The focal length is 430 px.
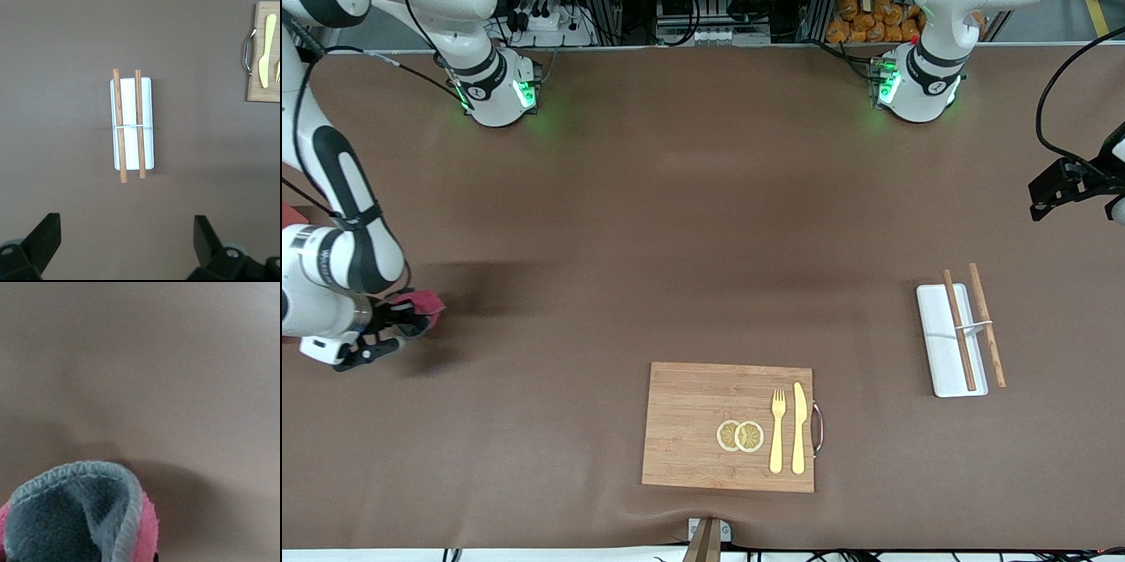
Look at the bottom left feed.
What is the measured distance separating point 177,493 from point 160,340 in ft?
0.199

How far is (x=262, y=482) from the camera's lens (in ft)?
0.542

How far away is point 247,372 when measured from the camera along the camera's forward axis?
0.495ft

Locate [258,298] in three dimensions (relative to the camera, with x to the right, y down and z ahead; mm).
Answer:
(40, -42, 142)

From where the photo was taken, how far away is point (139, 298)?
0.145 m

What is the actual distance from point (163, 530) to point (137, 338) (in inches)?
3.09

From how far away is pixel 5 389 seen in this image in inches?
6.28

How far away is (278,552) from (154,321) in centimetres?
10.7

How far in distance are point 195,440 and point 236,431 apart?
0.016 metres

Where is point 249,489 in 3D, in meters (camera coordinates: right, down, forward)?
(0.043, 0.026, 0.166)

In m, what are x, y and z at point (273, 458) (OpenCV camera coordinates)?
(0.051, 0.014, 0.161)

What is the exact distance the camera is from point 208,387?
0.504ft

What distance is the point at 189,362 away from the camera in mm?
151

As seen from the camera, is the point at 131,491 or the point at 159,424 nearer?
the point at 131,491

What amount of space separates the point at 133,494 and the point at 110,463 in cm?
1.7

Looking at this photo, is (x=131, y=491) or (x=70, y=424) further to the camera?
(x=70, y=424)

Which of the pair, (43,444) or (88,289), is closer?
(88,289)

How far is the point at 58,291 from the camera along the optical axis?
0.146 m

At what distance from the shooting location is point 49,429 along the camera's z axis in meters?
0.164

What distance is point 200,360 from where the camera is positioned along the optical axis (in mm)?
151

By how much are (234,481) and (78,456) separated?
0.061m
